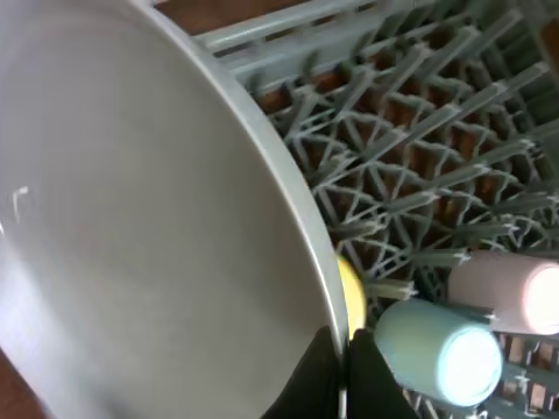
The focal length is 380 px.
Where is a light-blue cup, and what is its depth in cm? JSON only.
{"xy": [439, 349], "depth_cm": 25.6}
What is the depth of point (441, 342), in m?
0.258
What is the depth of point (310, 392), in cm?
6.2
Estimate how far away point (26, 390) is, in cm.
27.7
